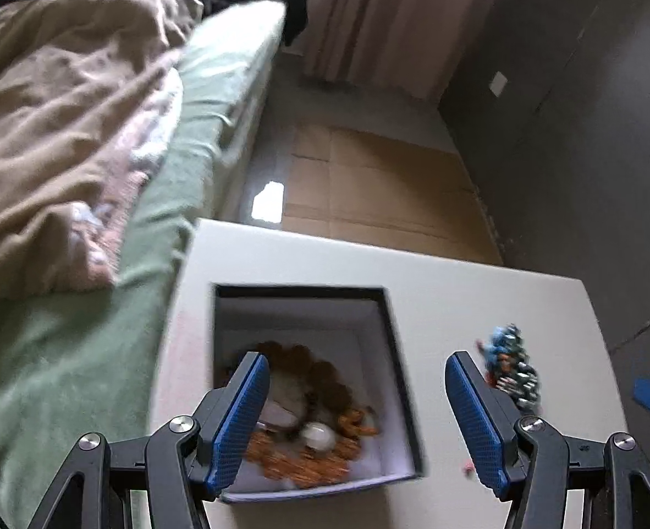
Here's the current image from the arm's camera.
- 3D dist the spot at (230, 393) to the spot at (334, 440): 11 cm.
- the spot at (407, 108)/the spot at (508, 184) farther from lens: The spot at (407, 108).
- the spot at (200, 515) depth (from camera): 5 cm.
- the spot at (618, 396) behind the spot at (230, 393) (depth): 15 cm.
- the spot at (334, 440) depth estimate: 18 cm.
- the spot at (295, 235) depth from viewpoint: 28 cm.
